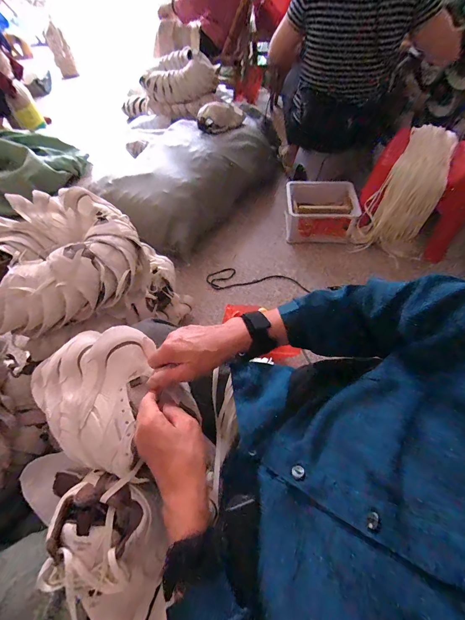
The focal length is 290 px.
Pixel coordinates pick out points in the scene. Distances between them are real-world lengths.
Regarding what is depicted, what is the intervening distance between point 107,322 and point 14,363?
37.5 cm

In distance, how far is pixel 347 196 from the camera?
1.205 m

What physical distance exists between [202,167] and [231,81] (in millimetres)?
1370

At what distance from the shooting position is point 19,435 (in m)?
0.691

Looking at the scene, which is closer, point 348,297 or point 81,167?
point 348,297

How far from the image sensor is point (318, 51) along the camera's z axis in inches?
43.26

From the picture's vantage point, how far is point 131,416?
1.182 ft

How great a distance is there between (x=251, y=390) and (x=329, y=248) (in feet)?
3.096

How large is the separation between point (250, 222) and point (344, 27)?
70.7 cm

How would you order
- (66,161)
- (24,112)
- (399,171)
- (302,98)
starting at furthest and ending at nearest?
1. (24,112)
2. (66,161)
3. (302,98)
4. (399,171)

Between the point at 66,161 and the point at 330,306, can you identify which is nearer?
the point at 330,306

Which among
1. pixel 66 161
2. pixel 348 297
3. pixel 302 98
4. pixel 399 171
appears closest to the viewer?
pixel 348 297

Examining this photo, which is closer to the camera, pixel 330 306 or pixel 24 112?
pixel 330 306

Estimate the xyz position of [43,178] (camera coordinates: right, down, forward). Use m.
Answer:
(-0.911, -0.632, 1.383)

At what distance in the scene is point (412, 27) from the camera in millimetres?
973

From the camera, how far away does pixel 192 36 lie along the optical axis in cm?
179.1

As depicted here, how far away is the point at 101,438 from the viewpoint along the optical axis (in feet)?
1.187

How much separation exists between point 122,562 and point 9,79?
228.1cm

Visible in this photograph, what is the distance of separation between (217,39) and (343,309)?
2.192 m

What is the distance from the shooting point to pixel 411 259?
3.901 ft

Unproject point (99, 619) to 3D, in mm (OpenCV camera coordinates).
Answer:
(-158, 367, 341)

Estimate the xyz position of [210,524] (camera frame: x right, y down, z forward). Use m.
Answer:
(-0.021, 0.208, 0.278)

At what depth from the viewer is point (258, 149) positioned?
1324 mm
